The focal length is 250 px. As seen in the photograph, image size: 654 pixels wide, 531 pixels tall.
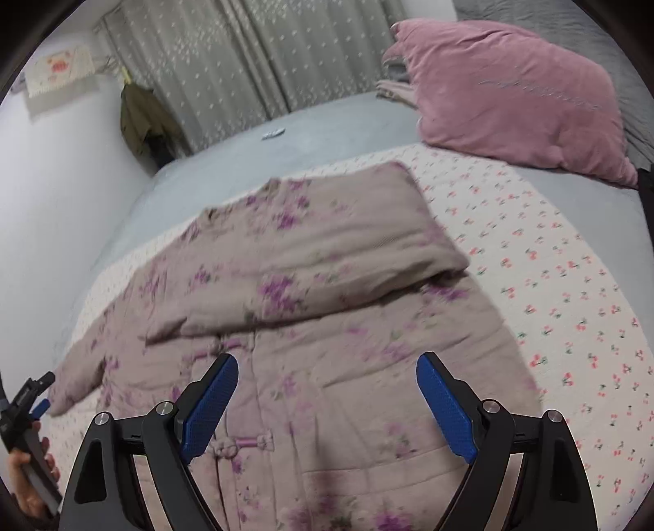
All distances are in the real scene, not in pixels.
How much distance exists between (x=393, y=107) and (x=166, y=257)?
2.933ft

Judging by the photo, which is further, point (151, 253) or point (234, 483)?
point (151, 253)

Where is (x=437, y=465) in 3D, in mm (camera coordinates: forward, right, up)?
(128, 76, -125)

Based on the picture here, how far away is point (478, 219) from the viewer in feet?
0.983

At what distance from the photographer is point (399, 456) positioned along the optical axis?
0.142 meters

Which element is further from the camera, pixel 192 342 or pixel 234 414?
pixel 192 342

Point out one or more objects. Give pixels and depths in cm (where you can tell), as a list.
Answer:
- bed [572, 204]
- padded floral jacket [327, 319]: 24.5 cm

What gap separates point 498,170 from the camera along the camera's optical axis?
0.354 metres

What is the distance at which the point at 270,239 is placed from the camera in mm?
314

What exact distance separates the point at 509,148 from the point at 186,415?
0.570m

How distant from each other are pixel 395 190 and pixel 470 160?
26.9 cm

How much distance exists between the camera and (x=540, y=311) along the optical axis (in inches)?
7.56

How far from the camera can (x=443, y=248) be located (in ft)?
0.733

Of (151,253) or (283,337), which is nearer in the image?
(283,337)

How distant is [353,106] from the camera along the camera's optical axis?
89.3 cm

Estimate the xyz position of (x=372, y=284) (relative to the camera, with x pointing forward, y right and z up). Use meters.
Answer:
(0.231, 0.041, 0.000)

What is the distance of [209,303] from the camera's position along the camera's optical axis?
280mm

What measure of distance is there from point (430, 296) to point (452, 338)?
4.9 cm
